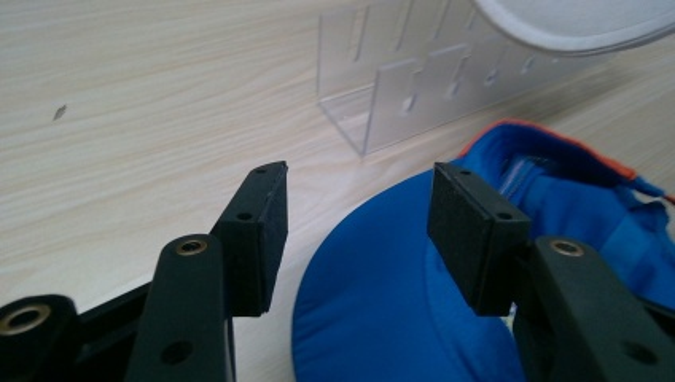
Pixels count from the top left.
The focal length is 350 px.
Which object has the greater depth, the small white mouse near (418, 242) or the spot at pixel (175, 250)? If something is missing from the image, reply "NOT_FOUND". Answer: NOT_FOUND
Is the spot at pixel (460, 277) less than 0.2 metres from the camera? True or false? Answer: True.
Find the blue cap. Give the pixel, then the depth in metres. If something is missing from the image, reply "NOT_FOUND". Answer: (382, 319), 0.156 metres
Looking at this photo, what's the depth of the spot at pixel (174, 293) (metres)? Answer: ~0.060 metres.
